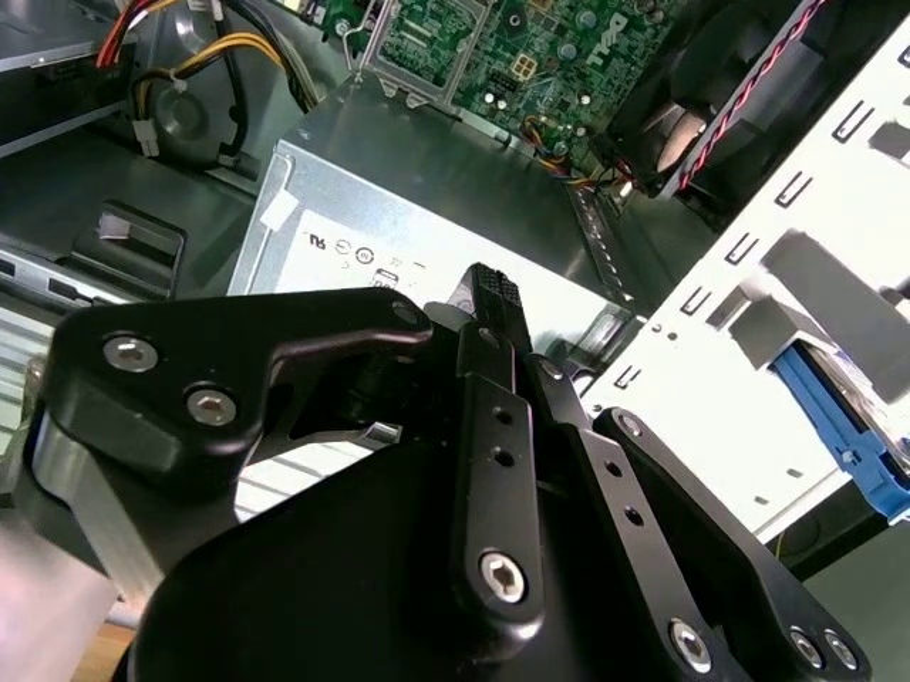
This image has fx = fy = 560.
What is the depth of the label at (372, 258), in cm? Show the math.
Real size ≈ 4.8 cm
Edges: (289, 251), (422, 263)
Apparent size = √((422 - 289)² + (263 - 251)²) = 134 px
Distance from the camera = focal length · real size / apparent size = 560 · 4.8 / 134 = 20.1 cm
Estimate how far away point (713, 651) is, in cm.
6.5
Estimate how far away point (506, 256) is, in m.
0.200
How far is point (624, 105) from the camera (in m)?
0.249
